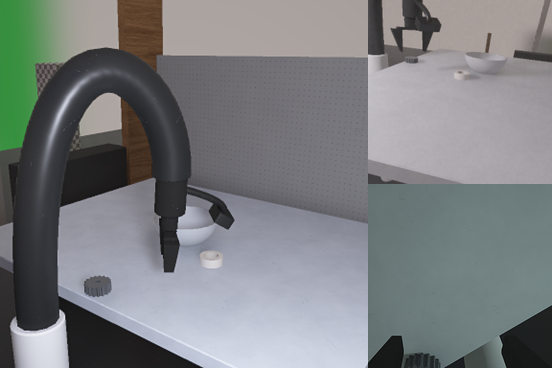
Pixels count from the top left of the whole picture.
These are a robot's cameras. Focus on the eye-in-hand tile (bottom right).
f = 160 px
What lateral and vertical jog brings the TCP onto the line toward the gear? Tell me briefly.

Just 1.3 in to the left and 4.3 in down.

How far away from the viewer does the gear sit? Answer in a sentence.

Its depth is about 8.6 in.

